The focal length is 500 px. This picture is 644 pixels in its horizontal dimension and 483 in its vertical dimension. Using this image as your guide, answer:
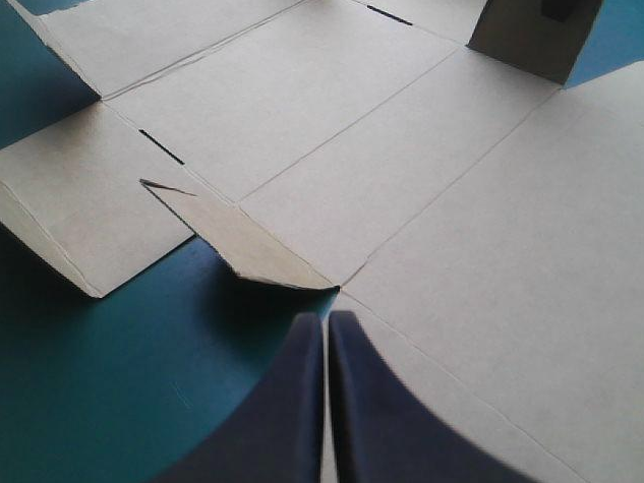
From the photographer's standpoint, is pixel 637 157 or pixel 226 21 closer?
pixel 637 157

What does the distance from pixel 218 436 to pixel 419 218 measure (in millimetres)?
285

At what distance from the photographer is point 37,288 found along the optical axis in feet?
1.039

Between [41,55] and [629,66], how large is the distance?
544mm

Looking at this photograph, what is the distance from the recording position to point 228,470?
62mm

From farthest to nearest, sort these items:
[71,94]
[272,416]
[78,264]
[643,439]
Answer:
1. [71,94]
2. [78,264]
3. [643,439]
4. [272,416]

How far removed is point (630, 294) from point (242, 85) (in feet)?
1.101

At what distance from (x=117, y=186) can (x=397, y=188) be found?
0.672ft

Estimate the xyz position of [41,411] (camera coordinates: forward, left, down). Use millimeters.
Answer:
(269, 146, 88)

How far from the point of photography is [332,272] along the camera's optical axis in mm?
317

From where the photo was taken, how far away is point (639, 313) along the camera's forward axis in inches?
11.51

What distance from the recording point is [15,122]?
420mm

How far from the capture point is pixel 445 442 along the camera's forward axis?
0.068m

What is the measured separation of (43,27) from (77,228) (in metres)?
0.286

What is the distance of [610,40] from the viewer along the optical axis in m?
0.469

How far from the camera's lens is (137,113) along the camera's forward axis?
1.389ft

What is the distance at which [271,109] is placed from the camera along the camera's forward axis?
42.2 cm

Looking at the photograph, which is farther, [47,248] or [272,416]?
[47,248]

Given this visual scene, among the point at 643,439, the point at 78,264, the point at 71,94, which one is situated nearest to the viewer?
the point at 643,439

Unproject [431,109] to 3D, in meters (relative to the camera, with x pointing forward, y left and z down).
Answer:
(0.414, -0.091, -0.110)

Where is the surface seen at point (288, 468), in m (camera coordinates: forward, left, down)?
(0.063, 0.004, 0.027)

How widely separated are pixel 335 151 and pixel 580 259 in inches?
7.27

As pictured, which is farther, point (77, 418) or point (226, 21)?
point (226, 21)
